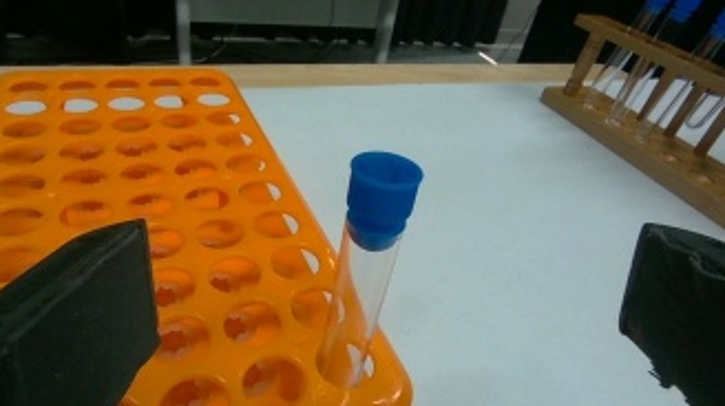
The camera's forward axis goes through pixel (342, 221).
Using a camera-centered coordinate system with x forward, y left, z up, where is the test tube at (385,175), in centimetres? (11.1, -1.0, 1.1)
